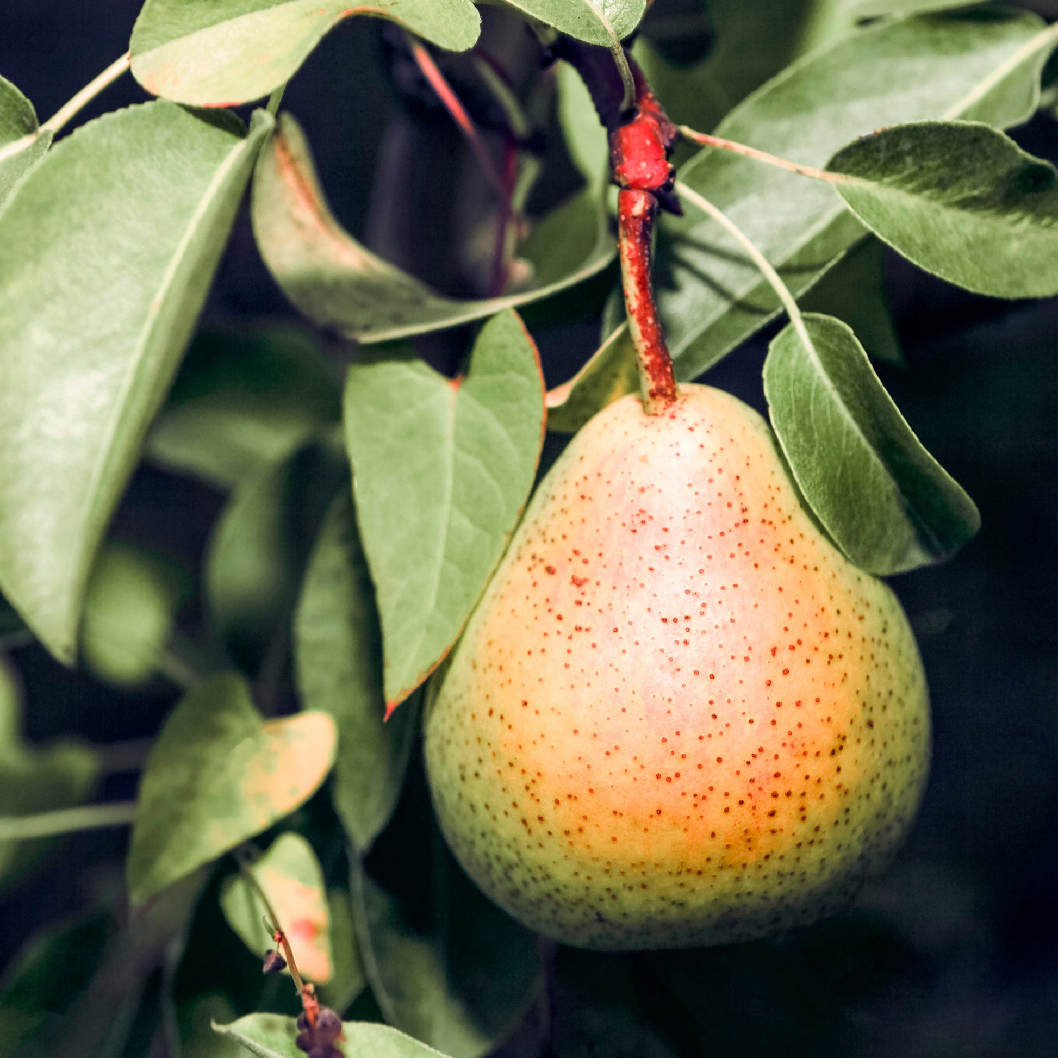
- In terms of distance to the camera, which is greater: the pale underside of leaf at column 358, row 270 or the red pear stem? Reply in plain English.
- My answer is the pale underside of leaf.
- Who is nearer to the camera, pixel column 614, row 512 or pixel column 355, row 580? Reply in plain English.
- Pixel column 614, row 512 is nearer the lens.
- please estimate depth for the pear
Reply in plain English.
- I'd say 21.1 centimeters.
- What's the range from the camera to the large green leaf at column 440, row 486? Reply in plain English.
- It's about 23.1 centimeters away.
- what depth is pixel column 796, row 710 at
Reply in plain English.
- 21.4 centimeters from the camera.
